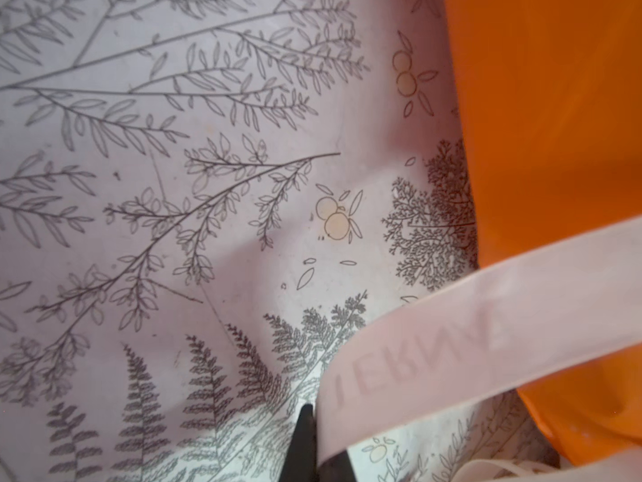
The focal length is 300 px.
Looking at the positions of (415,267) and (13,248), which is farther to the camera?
(415,267)

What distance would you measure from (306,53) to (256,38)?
1.7 centimetres

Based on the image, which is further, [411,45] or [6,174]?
[411,45]

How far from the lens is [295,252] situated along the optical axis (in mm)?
109

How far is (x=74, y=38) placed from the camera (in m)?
0.084

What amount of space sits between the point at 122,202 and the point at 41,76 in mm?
36

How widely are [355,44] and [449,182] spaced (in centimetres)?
6.5

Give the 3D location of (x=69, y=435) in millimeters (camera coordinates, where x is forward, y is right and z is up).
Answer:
(86, -74, -54)

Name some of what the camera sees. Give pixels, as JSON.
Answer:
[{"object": "cream ribbon", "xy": [529, 309]}]

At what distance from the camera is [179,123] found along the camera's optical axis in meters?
0.094

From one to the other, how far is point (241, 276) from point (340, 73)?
0.258ft

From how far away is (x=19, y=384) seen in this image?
0.082m

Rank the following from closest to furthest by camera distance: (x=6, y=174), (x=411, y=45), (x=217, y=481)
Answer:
(x=6, y=174), (x=217, y=481), (x=411, y=45)

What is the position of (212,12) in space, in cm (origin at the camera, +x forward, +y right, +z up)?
(9.6, -3.5, 6.8)

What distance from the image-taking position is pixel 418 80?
12.5cm

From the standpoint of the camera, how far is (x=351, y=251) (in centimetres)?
11.7

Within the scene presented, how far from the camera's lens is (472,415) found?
0.144 metres

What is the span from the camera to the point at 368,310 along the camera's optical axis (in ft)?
0.395
